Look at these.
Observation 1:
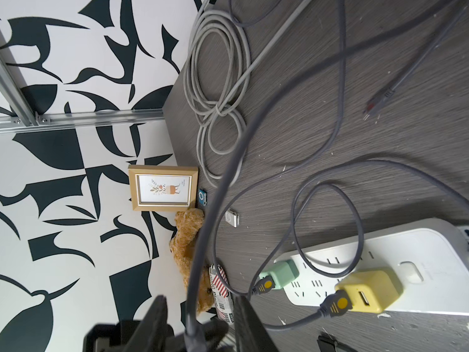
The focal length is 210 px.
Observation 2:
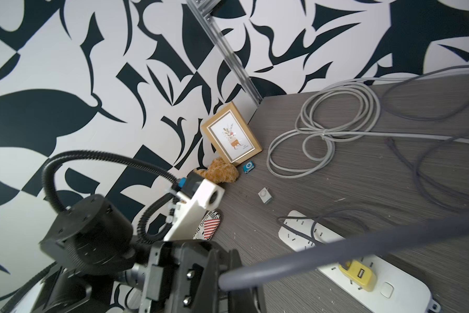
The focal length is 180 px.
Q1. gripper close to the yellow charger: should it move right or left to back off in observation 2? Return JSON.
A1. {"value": "left"}

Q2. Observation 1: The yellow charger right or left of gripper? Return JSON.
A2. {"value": "right"}

